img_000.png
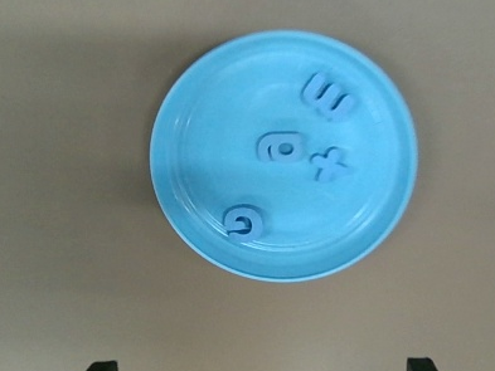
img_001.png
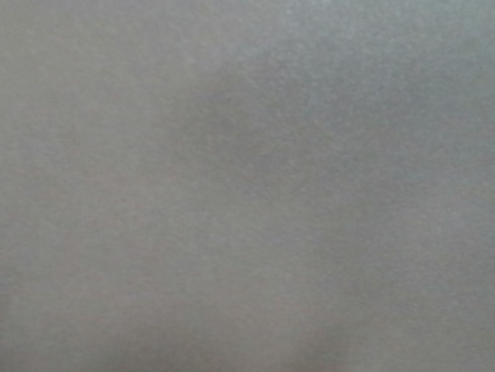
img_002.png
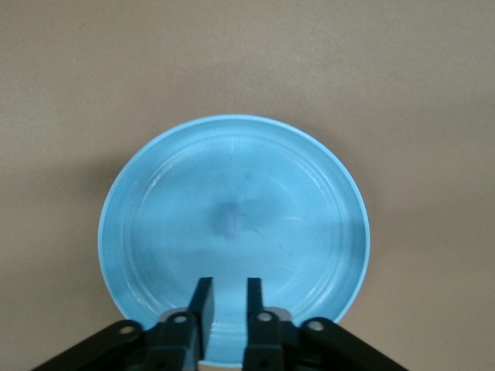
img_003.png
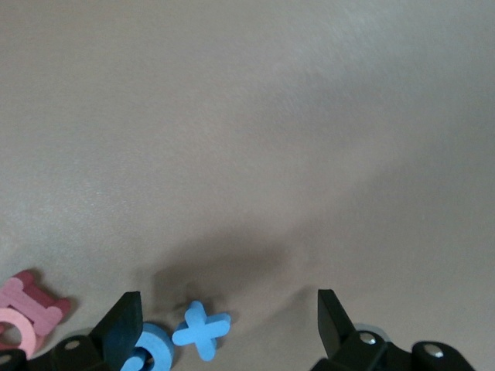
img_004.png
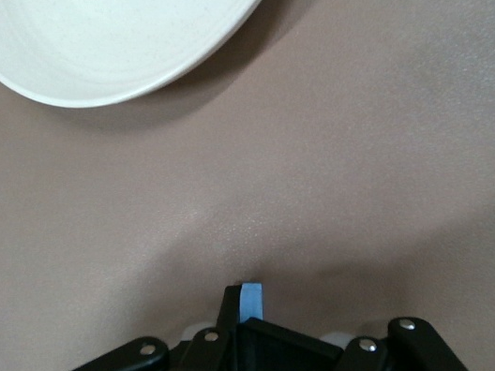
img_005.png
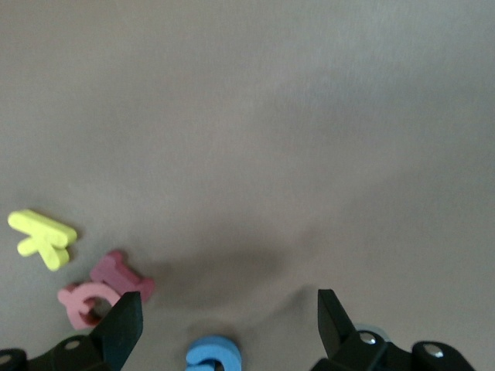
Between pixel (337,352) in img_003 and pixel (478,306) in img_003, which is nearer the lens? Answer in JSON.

{"estimate": "pixel (337,352) in img_003"}

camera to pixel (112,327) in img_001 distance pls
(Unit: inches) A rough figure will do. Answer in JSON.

{"estimate_in": 6}

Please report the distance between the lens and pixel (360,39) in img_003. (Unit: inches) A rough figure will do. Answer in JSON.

{"estimate_in": 6}

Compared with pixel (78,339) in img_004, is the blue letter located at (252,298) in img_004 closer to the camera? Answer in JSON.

{"estimate": true}

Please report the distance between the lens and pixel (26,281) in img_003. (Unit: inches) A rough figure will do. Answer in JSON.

{"estimate_in": 6}

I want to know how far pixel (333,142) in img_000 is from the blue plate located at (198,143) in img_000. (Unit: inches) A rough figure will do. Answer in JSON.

{"estimate_in": 4}

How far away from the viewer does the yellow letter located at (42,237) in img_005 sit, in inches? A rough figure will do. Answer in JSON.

{"estimate_in": 6}

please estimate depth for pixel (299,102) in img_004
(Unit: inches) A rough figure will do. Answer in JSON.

{"estimate_in": 6}

